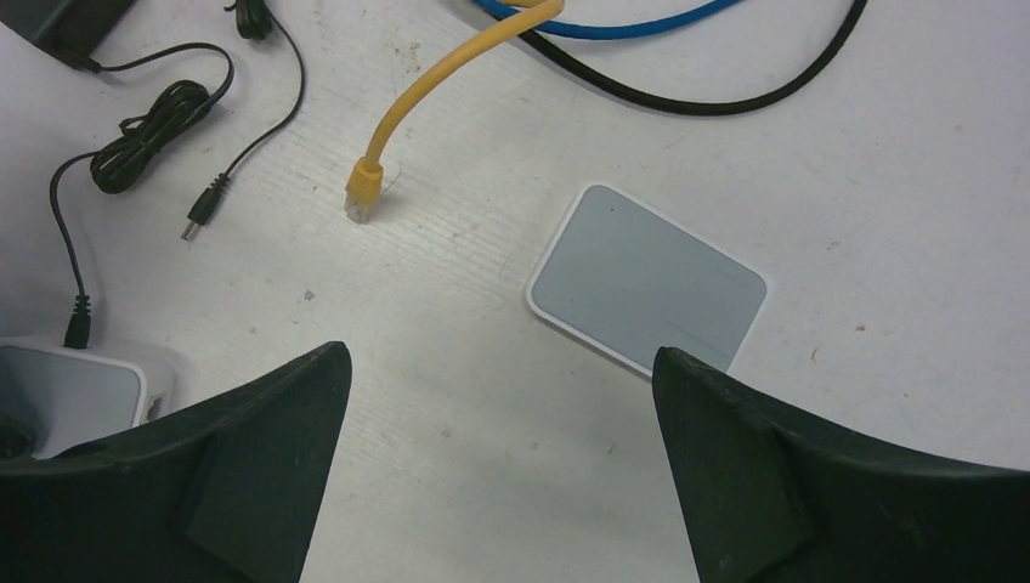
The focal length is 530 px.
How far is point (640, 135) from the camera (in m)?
0.267
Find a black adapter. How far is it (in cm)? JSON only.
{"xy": [47, 30], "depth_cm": 22.5}
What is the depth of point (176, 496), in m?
0.071
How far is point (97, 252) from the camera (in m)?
0.248
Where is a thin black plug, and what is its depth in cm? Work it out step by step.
Pixel: (205, 205)
Edges: (184, 239), (227, 175)
Size in the image = √((227 − 184)² + (239 − 175)²) = 77 px
True size ≈ 3.7 cm
Depth = focal length × true size ÷ size in the image = 530 × 3.7 ÷ 77 = 25.5 cm
